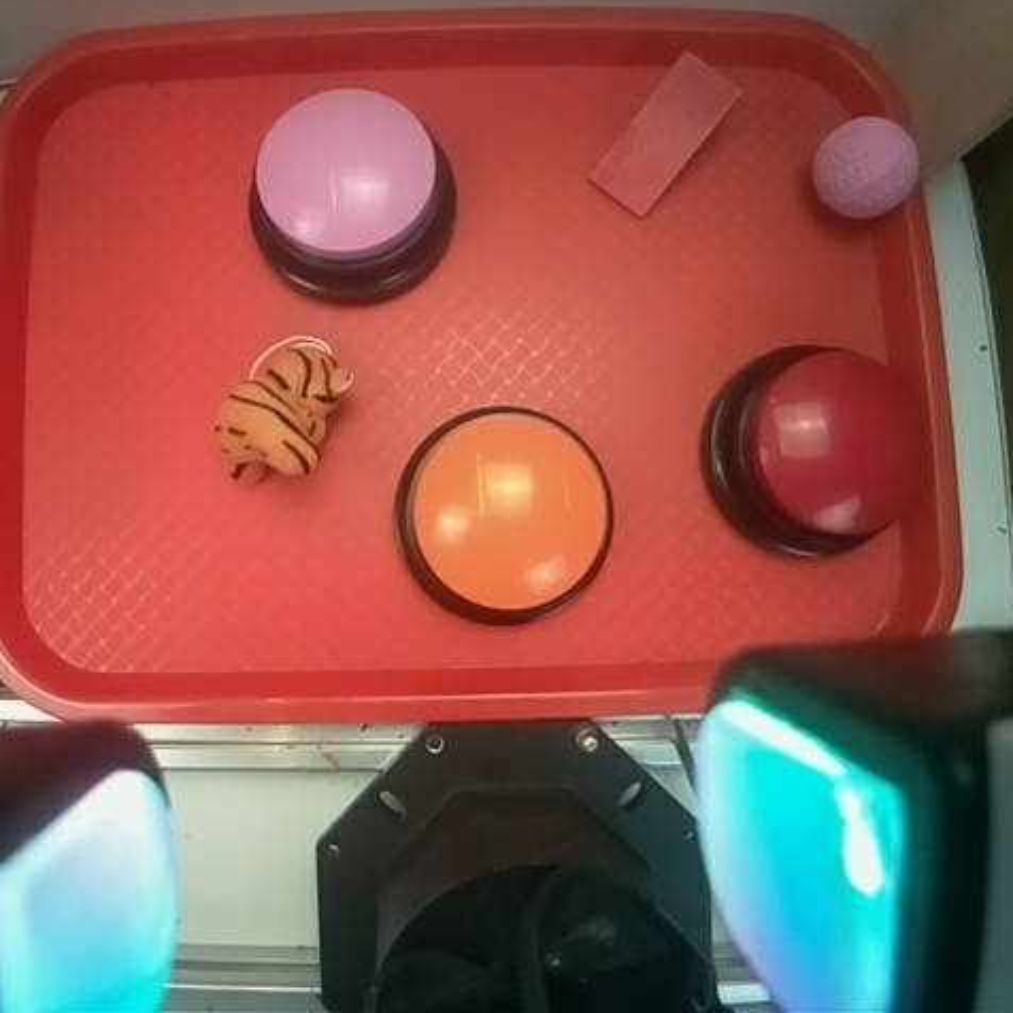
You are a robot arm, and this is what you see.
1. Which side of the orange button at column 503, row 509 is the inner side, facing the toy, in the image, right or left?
left
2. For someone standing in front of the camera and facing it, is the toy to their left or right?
right
